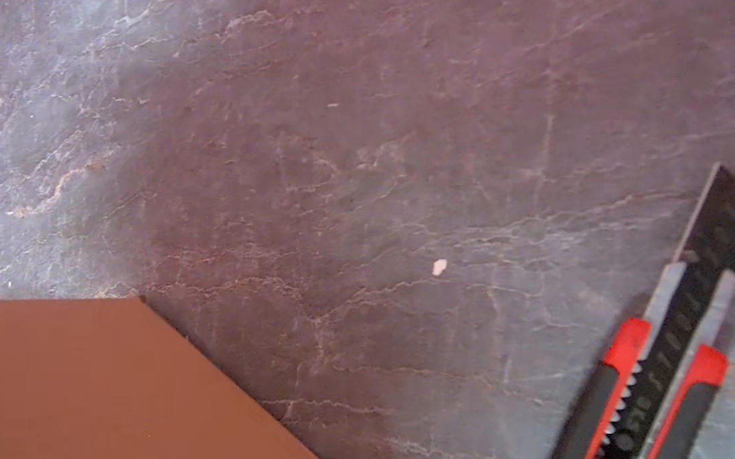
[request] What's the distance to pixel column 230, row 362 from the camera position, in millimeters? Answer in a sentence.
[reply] From the viewpoint of this photo, pixel column 230, row 362 is 255 mm away.
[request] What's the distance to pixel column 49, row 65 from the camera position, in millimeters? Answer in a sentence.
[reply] From the viewpoint of this photo, pixel column 49, row 65 is 409 mm away.
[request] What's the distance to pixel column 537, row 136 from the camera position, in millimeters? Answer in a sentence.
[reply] From the viewpoint of this photo, pixel column 537, row 136 is 187 mm away.
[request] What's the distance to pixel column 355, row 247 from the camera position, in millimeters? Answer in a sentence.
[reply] From the viewpoint of this photo, pixel column 355, row 247 is 223 mm away.
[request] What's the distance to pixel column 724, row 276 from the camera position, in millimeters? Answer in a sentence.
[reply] From the viewpoint of this photo, pixel column 724, row 276 is 147 mm away.
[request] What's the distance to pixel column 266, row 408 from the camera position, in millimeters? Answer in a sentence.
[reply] From the viewpoint of this photo, pixel column 266, row 408 is 238 mm away.
